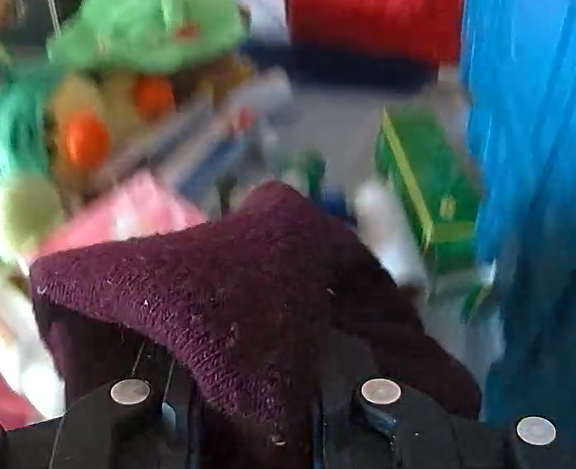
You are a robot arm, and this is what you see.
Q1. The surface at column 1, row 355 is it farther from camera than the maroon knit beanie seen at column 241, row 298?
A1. yes

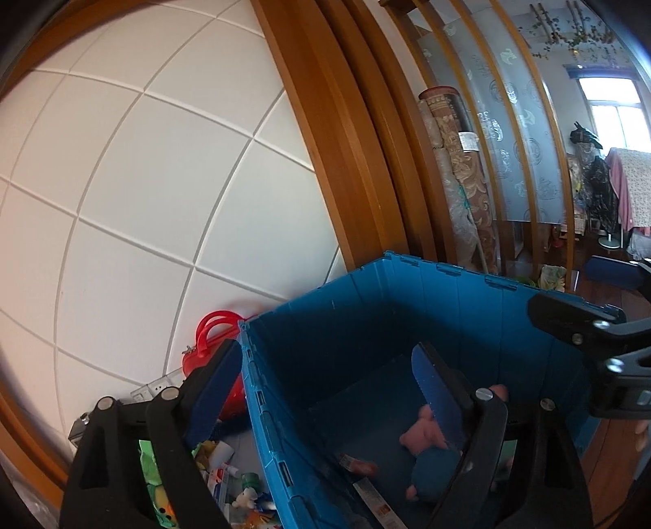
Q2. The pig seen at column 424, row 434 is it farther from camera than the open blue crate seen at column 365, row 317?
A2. no

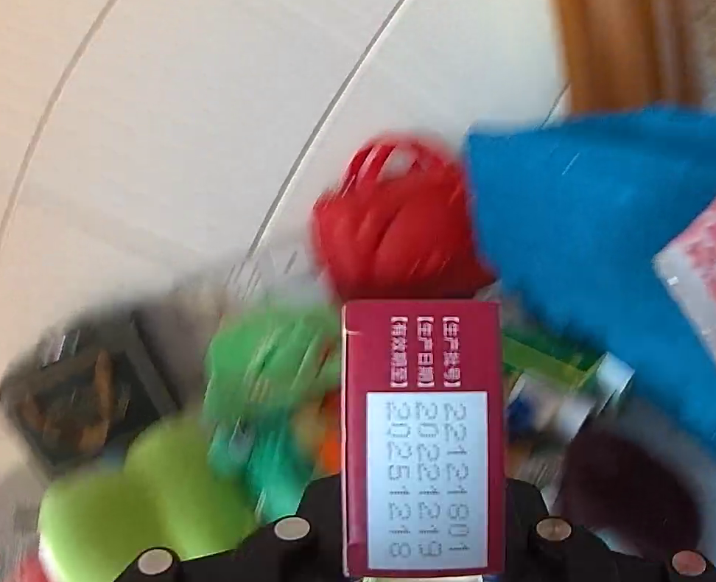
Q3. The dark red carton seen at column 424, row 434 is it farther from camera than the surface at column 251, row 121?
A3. no

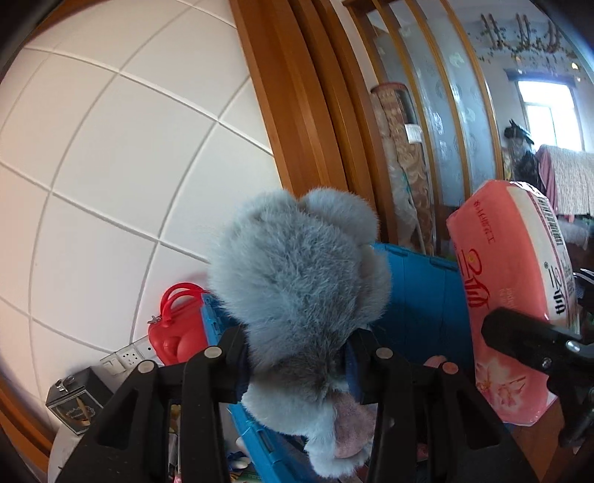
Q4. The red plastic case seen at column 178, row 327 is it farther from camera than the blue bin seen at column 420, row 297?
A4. yes

